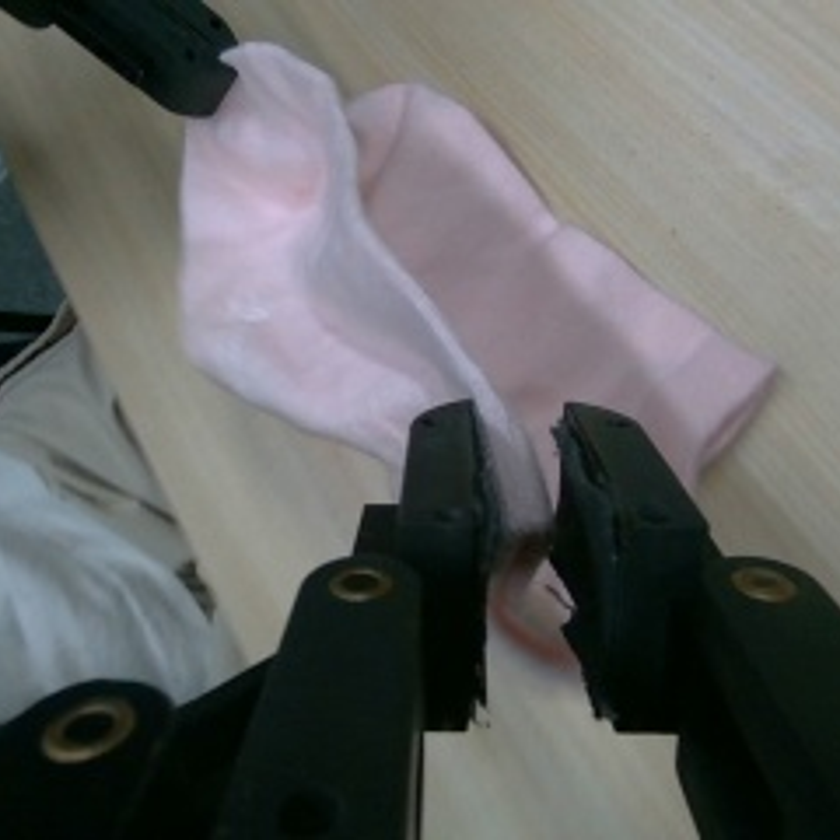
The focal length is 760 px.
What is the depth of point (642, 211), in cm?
20.5
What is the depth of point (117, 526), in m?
0.288
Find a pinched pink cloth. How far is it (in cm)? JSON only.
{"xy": [365, 302], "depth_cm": 16.6}
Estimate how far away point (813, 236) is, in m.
0.189
